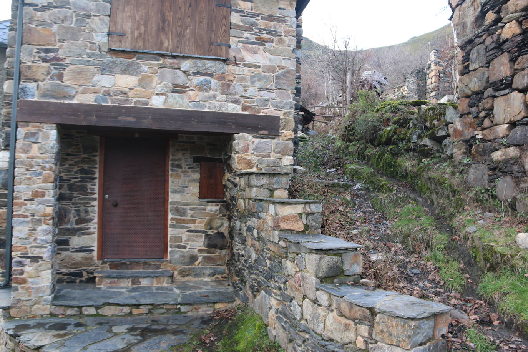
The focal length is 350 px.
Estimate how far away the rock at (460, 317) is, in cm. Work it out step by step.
Edges: (450, 310), (470, 322)
Physical size ≈ 21.8 cm
Apparent size = √((470 − 450)² + (322 − 310)²) = 23 px
Distance = focal length × physical size / apparent size = 350 × 21.8 / 23 = 331.7 cm
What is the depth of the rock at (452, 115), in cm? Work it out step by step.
Edges: (452, 105), (452, 123)
Physical size ≈ 29.2 cm
Apparent size = 123 − 105 = 18 px
Distance = focal length × physical size / apparent size = 350 × 29.2 / 18 = 567.8 cm
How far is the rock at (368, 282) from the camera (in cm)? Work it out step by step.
Edges: (359, 281), (375, 284)
Physical size ≈ 13.9 cm
Apparent size = √((375 − 359)² + (284 − 281)²) = 16 px
Distance = focal length × physical size / apparent size = 350 × 13.9 / 16 = 304.1 cm
